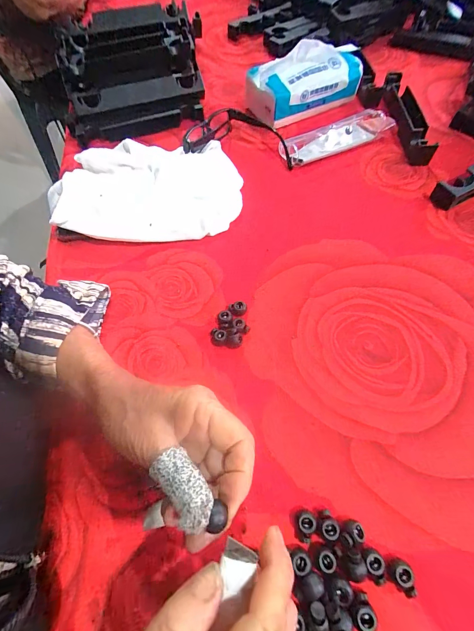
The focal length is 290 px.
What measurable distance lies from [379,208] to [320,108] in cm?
21.2

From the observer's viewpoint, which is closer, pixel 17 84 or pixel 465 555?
pixel 465 555

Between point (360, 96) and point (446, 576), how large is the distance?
1.911ft

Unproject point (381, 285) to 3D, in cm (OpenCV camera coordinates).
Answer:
(15.3, -3.2, 30.7)

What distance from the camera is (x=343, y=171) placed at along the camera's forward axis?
1.290ft

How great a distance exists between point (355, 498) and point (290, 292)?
191mm

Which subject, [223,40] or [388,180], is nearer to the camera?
[388,180]

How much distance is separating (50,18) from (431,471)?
980 millimetres

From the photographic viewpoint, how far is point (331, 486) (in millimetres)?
226

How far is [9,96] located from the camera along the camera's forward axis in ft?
5.204

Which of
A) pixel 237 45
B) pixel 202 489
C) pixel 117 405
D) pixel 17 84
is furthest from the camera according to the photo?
pixel 17 84

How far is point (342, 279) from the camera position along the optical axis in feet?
1.035

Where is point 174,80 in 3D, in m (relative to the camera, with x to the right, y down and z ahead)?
(-0.097, -0.363, 0.448)

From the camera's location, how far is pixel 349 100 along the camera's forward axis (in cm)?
45.5

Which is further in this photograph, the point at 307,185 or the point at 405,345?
the point at 307,185

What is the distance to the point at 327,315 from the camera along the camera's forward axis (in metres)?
0.298

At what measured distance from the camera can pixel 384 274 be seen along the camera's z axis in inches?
12.33

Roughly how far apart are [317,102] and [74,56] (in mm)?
384

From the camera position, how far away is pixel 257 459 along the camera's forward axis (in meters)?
0.241

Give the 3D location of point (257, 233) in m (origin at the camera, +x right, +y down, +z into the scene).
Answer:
(0.025, -0.101, 0.356)

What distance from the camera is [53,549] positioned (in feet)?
0.675

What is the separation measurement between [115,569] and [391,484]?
210 millimetres

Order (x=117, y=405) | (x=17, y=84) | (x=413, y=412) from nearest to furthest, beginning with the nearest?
(x=117, y=405) → (x=413, y=412) → (x=17, y=84)
